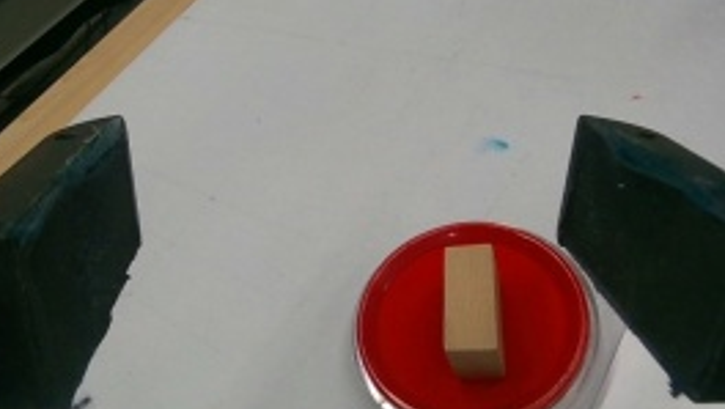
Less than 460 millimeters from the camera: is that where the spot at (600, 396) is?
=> yep
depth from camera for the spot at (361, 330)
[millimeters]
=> ~207 millimeters
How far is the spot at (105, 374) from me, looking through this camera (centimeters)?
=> ~24.6 centimeters
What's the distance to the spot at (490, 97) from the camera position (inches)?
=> ~11.1 inches
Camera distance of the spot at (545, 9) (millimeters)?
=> ~308 millimeters
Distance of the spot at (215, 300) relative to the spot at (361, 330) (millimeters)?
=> ~78 millimeters
